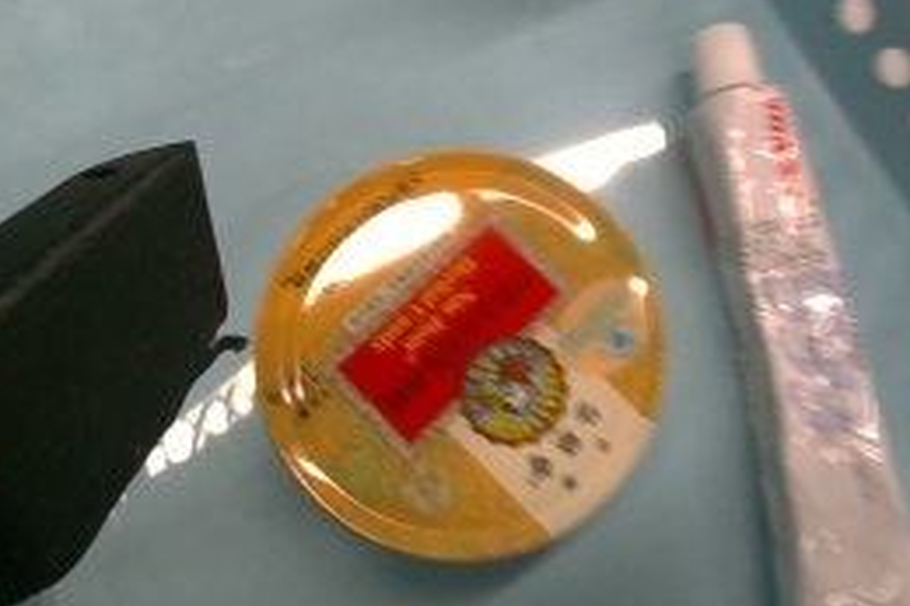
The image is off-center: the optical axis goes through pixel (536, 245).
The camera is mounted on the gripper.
Measured from the camera, what are the coordinates of the red label along x right, y down, z forward? Please use inches.
(-0.5, 0.7, 5.1)
Compute the position of the white tube relative to the camera in inches. Axis convention: x right, y down, z forward.
(1.9, 1.0, 5.5)
